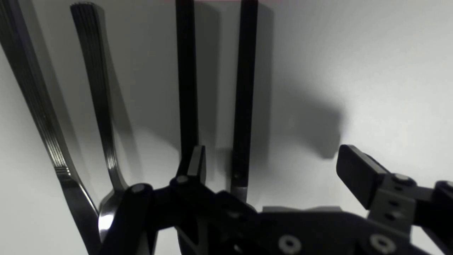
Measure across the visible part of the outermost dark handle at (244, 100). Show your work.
Physical size ~ 1.1 cm
Opposite edges: (235, 100), (252, 101)
Size in pixels = sqrt((252 - 235)**2 + (101 - 100)**2) = 17 px
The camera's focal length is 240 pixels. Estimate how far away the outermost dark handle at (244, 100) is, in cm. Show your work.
Distance from the camera = focal length * physical size / size in pixels = 240 * 1.1 / 17 = 15.5 cm
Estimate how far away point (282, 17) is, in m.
0.13
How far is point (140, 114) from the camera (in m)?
0.16
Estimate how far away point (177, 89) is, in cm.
15.0
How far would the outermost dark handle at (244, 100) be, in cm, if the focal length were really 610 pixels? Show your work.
Distance from the camera = focal length * physical size / size in pixels = 610 * 1.1 / 17 = 39.5 cm
